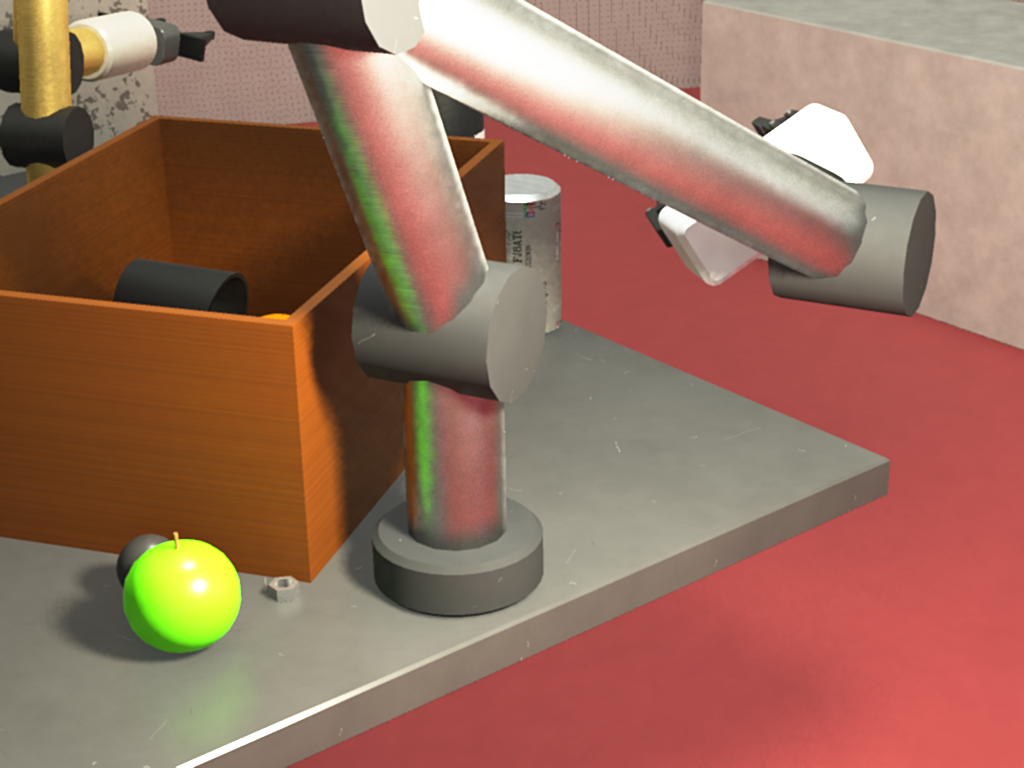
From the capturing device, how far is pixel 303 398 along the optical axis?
106.2 centimetres

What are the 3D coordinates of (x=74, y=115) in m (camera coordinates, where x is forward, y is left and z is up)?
(1.479, 0.360, 0.221)

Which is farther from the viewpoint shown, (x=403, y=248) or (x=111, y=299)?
(x=111, y=299)

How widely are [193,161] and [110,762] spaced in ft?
2.142

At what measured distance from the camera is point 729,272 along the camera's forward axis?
4.183 feet

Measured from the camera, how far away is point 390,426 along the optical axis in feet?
3.969

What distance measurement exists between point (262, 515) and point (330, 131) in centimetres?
28.9

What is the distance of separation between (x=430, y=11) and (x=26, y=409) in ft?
1.363

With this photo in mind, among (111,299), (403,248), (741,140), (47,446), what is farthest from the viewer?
(111,299)

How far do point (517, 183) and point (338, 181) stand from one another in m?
0.143

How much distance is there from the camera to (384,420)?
47.14 inches

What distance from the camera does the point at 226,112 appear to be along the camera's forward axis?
449.2 centimetres

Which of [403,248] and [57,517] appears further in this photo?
[57,517]

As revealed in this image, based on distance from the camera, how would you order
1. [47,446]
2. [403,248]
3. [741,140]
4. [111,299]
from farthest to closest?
[111,299] > [47,446] > [741,140] > [403,248]

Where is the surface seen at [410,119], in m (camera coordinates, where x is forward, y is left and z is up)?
(0.898, 0.051, 0.132)

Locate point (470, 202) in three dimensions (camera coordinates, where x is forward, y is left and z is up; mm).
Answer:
(1322, 31, 134)

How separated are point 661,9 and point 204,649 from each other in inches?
152.84

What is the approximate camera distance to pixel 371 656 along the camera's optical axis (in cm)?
102.6

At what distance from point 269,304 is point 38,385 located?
405 mm

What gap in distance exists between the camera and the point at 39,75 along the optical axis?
1.464m

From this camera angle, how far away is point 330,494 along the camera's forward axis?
1.119m

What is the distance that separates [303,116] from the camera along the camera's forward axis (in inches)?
179.13
